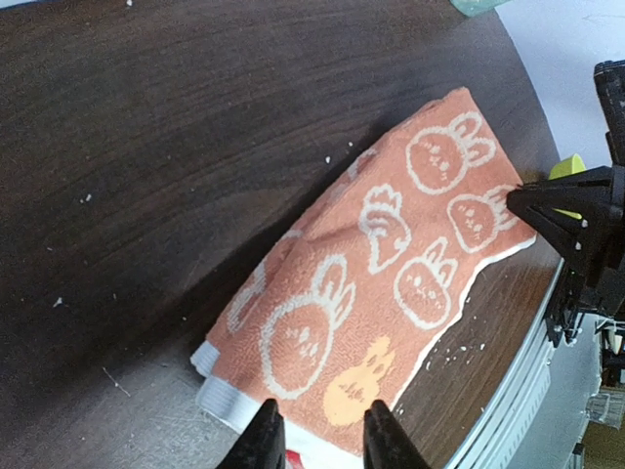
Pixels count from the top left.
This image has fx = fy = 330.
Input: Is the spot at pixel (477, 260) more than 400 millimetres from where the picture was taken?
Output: Nope.
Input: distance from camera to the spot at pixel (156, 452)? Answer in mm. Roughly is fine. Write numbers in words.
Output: One hundred twenty-five millimetres.
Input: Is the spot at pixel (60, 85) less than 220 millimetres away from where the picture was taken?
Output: Yep.
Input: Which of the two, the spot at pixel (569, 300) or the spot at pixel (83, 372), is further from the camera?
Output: The spot at pixel (569, 300).
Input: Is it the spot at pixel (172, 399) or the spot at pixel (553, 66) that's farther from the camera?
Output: The spot at pixel (553, 66).
